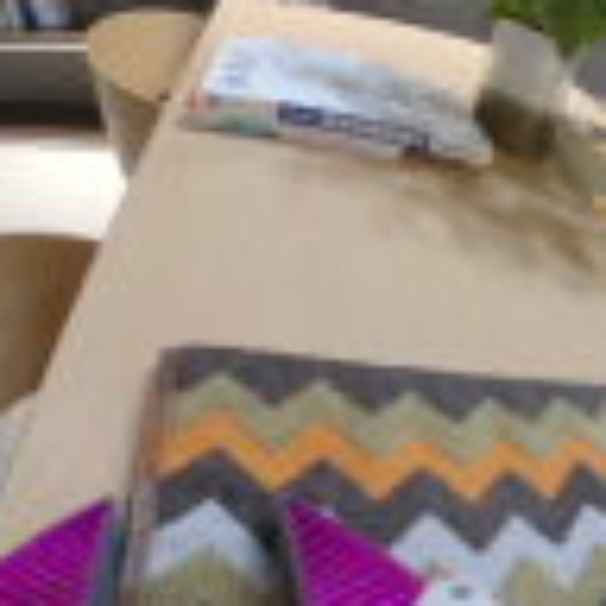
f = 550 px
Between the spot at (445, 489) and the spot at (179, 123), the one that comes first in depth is the spot at (445, 489).
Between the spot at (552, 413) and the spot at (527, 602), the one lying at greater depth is the spot at (552, 413).
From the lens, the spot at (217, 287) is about 30 centimeters away.
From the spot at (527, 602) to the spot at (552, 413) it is 10 centimeters.
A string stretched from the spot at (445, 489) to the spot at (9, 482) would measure 18 centimeters.
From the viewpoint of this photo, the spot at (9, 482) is 19 centimeters away.
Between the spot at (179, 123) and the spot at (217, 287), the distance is 22 centimeters.
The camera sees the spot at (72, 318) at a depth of 27 centimeters.
